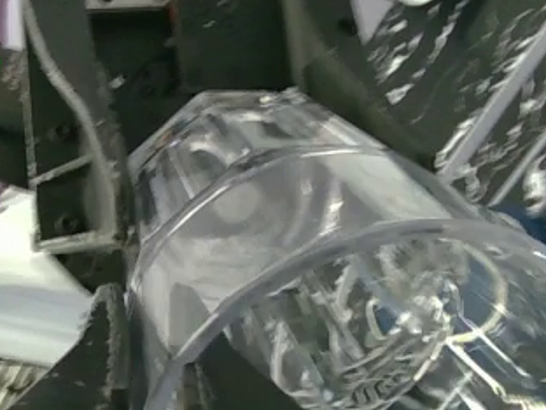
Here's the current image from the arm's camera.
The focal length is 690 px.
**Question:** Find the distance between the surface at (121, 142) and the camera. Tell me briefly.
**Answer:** About 6.4 inches from the camera.

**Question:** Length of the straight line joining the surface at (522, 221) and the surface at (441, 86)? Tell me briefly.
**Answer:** Estimated: 11.3 inches.

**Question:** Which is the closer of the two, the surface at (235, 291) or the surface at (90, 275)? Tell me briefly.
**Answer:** The surface at (235, 291) is closest.

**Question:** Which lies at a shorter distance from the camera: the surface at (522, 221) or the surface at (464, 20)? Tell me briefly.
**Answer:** The surface at (522, 221) sits closer.

